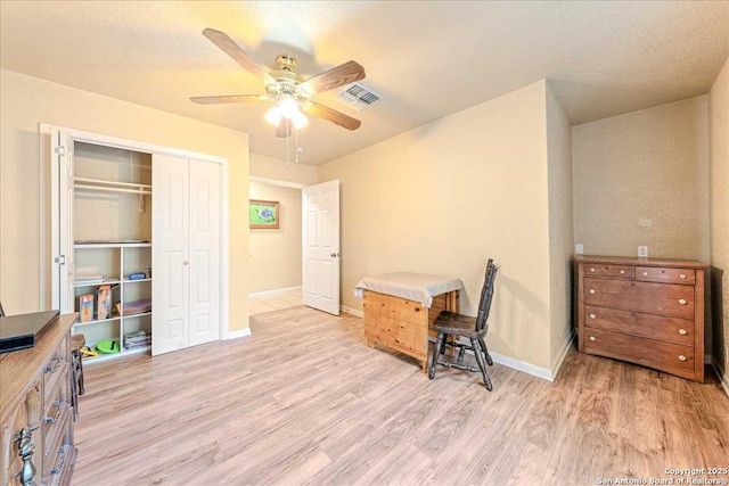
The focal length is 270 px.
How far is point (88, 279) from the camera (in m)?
2.69
